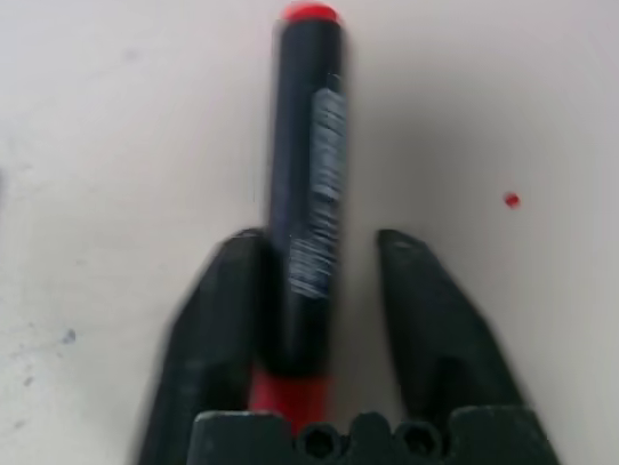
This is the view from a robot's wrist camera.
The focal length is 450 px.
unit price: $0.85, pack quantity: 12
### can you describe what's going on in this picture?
a black marker with red ends is lying on a pale, slightly marked surface, with the two dark fingers of a gripper reaching in from the bottom. there's a small red dot on the surface off to the right, and the whole shot is a bit blurry.

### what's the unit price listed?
$0.85

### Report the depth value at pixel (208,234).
It's 4.7 inches away.

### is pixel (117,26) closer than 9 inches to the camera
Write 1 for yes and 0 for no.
1

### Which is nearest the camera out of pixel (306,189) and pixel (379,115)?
Pixel (306,189), it seems.

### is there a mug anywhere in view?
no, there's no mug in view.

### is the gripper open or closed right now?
it's open, with a gap between the two fingers.

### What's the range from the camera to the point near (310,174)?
4.2 inches.

